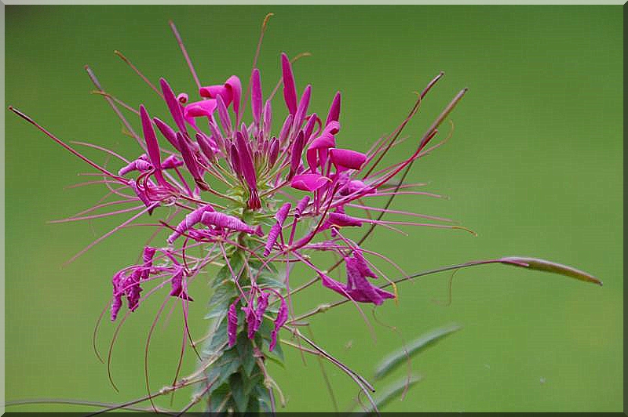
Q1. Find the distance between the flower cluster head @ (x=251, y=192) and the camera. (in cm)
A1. 42.2

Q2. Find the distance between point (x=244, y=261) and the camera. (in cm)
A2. 41.8

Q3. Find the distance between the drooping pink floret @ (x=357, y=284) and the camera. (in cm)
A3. 41.2

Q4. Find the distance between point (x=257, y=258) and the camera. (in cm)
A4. 41.7

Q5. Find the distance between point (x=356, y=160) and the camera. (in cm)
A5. 40.9

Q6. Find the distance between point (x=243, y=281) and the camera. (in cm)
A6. 42.2

